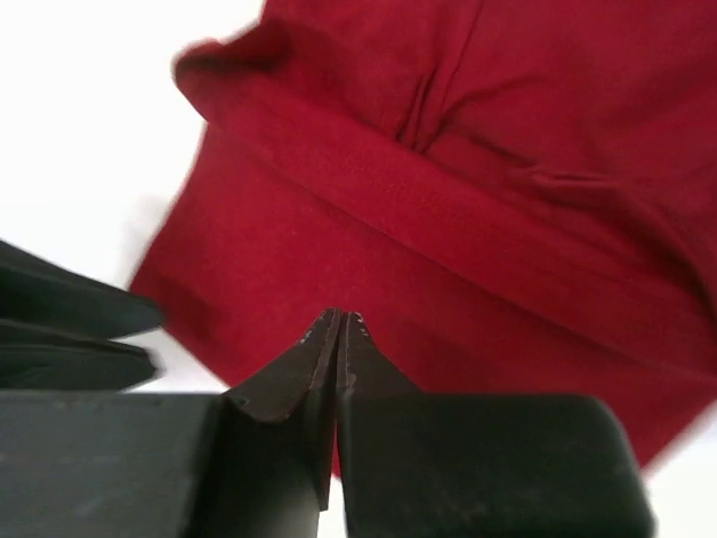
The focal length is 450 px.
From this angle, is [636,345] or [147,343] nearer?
[636,345]

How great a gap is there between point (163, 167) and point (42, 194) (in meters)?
0.137

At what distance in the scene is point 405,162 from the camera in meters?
0.203

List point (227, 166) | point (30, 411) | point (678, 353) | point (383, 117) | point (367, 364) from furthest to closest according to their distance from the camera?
point (227, 166)
point (383, 117)
point (678, 353)
point (367, 364)
point (30, 411)

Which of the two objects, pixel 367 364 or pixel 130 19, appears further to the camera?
pixel 130 19

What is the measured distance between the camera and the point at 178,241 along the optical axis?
278mm

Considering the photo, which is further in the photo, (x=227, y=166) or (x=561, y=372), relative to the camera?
(x=227, y=166)

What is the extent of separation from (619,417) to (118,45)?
1.152 feet

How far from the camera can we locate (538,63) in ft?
0.589

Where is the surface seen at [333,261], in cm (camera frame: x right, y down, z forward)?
(-1.3, -0.4, 23.0)

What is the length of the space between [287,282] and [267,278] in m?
0.013

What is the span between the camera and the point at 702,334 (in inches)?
6.42

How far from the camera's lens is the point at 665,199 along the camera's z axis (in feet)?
0.541

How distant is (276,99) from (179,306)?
0.140 m

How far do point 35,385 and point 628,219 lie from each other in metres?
0.242

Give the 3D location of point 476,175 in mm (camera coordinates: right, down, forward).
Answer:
(53, -42, 199)

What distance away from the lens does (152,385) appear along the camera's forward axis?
0.315 metres

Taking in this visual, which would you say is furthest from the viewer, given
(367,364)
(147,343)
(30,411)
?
(147,343)

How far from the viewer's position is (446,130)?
203mm

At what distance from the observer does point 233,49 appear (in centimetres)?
22.8

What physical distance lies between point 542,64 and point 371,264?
113 mm

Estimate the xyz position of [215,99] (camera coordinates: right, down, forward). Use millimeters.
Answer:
(-74, -87, 229)

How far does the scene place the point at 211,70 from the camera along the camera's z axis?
23.0 centimetres
